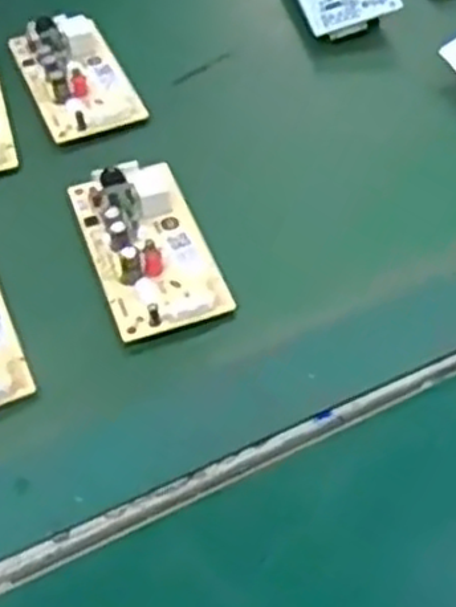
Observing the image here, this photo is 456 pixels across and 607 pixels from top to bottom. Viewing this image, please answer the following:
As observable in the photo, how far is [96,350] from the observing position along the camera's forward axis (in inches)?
16.24

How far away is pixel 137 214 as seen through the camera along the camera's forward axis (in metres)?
0.456

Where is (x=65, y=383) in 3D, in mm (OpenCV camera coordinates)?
(-73, 36, 404)

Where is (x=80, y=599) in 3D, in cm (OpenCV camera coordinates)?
(-5.7, 11.4, 34.0)

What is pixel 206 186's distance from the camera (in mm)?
481

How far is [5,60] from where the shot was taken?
1.843 feet

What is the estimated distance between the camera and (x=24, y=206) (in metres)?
0.478

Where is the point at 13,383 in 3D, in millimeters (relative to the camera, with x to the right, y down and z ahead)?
(-95, 36, 399)

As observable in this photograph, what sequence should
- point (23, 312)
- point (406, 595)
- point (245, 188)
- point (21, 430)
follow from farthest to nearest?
point (245, 188)
point (23, 312)
point (21, 430)
point (406, 595)

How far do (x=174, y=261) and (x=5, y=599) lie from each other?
17.7 cm

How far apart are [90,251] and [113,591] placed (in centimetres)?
17.6

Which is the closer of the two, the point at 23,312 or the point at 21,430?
the point at 21,430

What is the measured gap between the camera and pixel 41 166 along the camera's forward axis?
1.636 ft

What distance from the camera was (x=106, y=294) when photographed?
1.404 ft

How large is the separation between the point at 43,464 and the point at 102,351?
6.2 cm

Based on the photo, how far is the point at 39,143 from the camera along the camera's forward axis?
0.509m

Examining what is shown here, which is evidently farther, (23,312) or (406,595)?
(23,312)

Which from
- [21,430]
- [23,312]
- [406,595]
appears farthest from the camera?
[23,312]

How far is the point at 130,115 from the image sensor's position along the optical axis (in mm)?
520

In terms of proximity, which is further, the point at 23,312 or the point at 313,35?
the point at 313,35

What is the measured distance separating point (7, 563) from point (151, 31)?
0.358 meters

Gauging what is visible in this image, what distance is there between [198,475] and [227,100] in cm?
25.0

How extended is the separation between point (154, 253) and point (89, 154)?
0.320 feet
